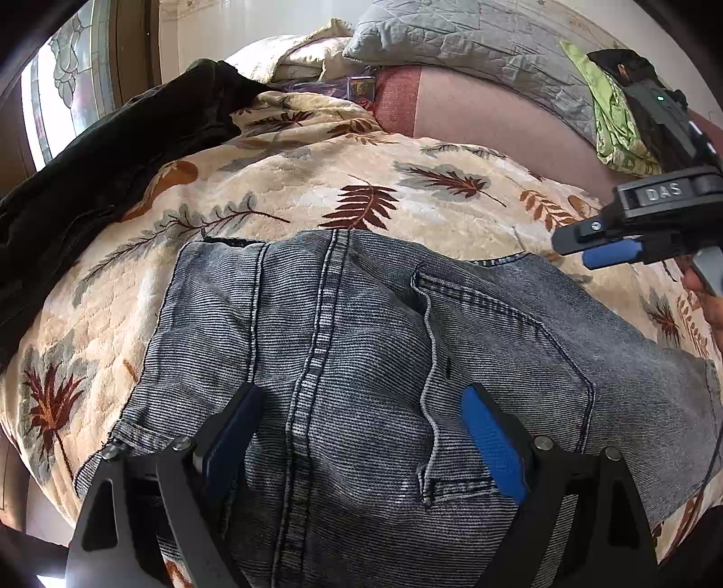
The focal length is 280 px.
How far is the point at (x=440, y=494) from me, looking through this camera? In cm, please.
It's roughly 8.5 cm from the lens.
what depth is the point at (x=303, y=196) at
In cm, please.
I'd estimate 25.9 cm.
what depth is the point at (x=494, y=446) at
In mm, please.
It's 76 mm away.
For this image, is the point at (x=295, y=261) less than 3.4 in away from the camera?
nope
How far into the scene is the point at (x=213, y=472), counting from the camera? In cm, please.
It's 5.9 cm away.
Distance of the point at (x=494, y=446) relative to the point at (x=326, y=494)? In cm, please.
About 6.2 cm.
